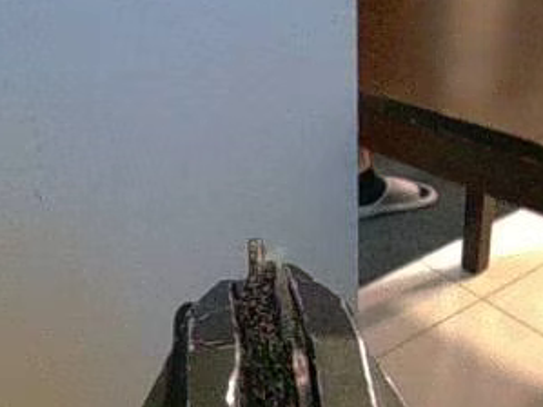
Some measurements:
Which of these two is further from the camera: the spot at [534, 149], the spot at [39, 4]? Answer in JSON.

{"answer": "spot at [534, 149]"}

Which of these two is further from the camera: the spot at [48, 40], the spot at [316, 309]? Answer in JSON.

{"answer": "spot at [48, 40]"}

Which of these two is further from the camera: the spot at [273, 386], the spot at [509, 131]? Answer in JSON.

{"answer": "spot at [509, 131]"}

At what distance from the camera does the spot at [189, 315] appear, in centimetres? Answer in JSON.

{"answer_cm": 9.4}

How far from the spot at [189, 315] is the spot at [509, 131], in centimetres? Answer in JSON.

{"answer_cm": 55.4}

